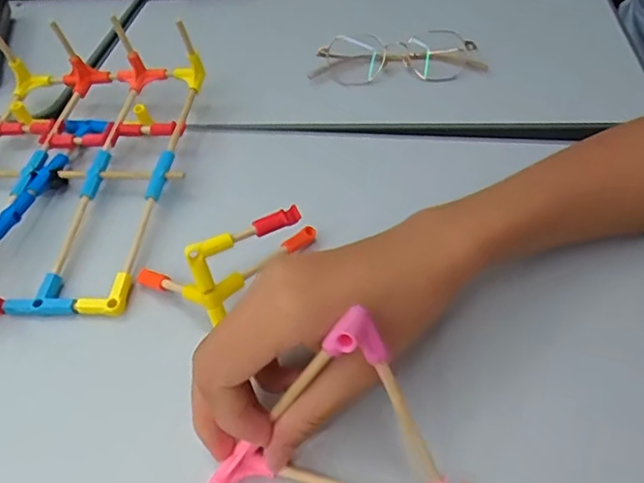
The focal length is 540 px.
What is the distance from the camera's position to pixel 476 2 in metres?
0.84

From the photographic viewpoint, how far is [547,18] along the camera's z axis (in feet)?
2.08

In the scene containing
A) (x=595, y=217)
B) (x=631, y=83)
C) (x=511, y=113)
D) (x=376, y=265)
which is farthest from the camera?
(x=511, y=113)

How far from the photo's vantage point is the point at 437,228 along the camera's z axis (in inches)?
10.41

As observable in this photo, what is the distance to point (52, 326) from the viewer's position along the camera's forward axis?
0.33m

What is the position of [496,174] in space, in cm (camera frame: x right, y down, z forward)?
(13.8, -5.3, 40.6)

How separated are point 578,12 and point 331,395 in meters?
0.58

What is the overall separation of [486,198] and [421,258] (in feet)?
0.21

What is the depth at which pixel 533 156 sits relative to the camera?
1.289 ft

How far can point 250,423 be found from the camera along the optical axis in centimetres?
23.6

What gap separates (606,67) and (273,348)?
26.28 inches

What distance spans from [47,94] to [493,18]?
0.65 meters

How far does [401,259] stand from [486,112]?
678mm

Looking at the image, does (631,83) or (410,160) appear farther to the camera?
(631,83)

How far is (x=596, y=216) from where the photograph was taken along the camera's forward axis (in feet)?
0.97

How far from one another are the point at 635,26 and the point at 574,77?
98 millimetres

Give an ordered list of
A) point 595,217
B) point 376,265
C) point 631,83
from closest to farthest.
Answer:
point 376,265 → point 595,217 → point 631,83

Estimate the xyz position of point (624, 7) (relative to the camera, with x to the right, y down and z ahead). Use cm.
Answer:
(40.3, -31.1, 66.4)

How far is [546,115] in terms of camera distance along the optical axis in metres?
0.81

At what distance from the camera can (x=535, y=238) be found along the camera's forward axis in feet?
0.94

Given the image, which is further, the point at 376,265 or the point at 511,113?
the point at 511,113

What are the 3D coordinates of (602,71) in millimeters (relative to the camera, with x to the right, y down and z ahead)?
(384, -232, 687)
